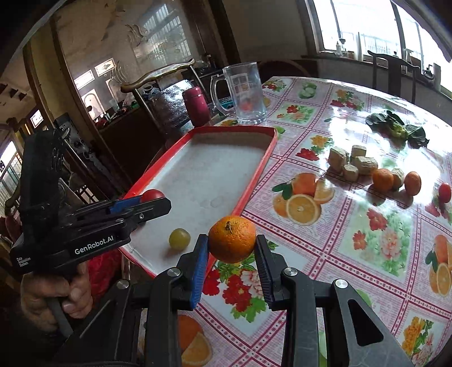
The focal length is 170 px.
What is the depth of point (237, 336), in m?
0.123
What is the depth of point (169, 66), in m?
0.650
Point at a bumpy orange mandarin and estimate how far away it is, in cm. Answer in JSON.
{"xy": [232, 238], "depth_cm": 10.6}
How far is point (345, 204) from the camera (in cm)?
18.8
